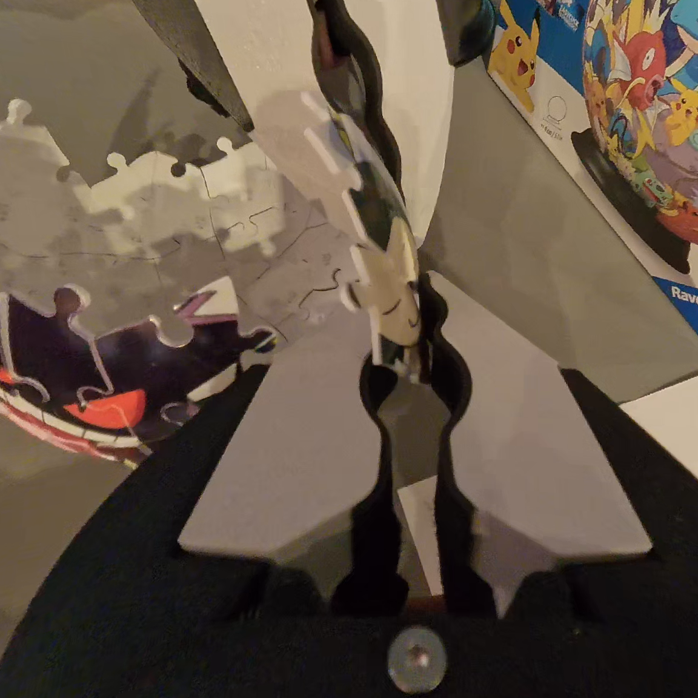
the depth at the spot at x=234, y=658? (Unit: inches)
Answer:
Depth: 2.1 in.
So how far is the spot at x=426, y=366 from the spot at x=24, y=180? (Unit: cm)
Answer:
approx 12.5 cm
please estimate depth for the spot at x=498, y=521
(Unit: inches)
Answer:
Estimated at 2.6 in.
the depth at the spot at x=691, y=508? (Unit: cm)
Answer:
It's 6.4 cm away.
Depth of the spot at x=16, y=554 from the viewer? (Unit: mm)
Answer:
About 194 mm.
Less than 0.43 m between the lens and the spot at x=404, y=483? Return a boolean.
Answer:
True
